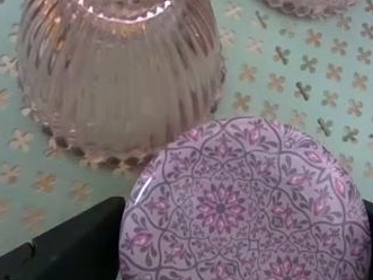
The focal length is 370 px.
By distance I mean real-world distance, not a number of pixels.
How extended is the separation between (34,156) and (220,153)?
0.07 metres

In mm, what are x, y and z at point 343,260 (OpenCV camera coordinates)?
(35, 27, 80)

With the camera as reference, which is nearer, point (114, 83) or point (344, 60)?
point (114, 83)

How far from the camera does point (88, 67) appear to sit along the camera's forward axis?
0.308 feet

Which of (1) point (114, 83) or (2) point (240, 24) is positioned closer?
(1) point (114, 83)

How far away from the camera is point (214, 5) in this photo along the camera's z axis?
0.14m

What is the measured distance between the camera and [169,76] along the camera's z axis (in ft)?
0.32

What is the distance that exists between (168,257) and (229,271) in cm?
1.4

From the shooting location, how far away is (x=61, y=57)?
9.6 centimetres

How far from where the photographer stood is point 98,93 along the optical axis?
0.10 metres

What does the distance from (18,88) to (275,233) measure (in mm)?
93

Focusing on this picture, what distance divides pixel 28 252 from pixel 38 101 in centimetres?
5.4

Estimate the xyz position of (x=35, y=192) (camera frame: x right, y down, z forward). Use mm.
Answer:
(-48, 17, 118)

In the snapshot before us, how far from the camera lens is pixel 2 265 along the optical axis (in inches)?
2.60

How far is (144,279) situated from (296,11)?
111 millimetres

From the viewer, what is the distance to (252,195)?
0.270ft

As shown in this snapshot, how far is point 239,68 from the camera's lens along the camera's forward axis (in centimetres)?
13.3

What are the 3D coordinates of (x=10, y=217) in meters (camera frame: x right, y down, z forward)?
(-0.055, 0.024, 0.116)

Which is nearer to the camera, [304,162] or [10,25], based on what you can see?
[304,162]

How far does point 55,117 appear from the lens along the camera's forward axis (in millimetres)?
111

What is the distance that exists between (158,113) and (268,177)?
3.9 cm
